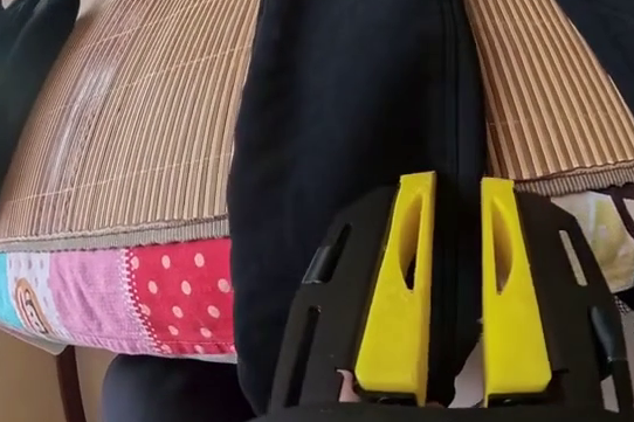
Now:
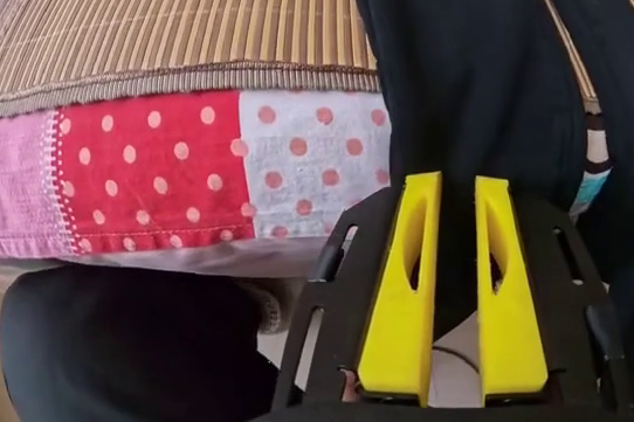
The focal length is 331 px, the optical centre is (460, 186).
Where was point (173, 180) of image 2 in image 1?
[222, 307]
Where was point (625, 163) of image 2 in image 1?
out of view
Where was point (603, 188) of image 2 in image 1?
out of view
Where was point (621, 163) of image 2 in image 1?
out of view
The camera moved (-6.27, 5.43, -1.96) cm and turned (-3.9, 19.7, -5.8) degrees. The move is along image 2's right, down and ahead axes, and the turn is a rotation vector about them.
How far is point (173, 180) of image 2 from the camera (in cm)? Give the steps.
Match in image 1: (222, 307)
Lens distortion: too large to triangulate
Estimated depth ≈ 13.8 cm
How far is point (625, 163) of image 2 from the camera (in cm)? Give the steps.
Match in image 1: out of view, so can't triangulate
Estimated depth ≈ 29.5 cm
